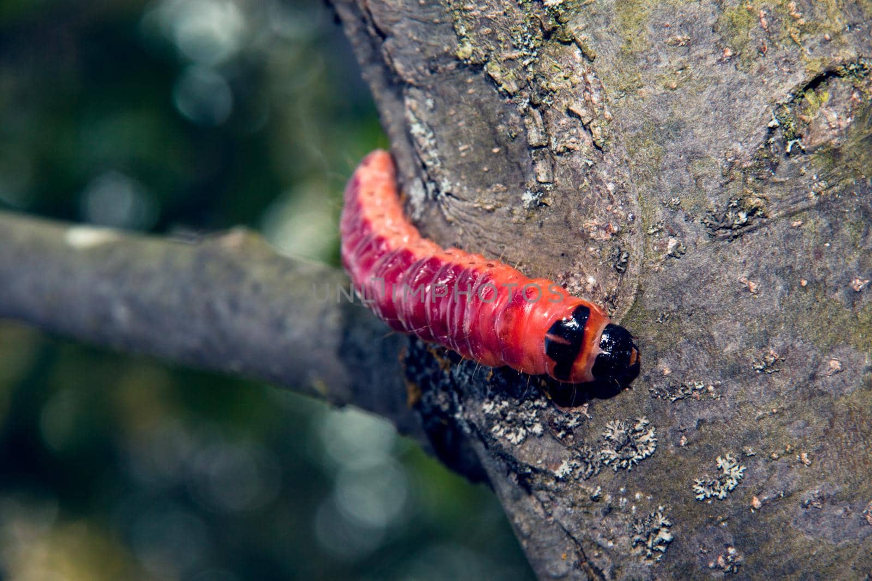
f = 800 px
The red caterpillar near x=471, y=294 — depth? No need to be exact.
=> 0.12 m
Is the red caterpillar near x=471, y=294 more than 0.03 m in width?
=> no
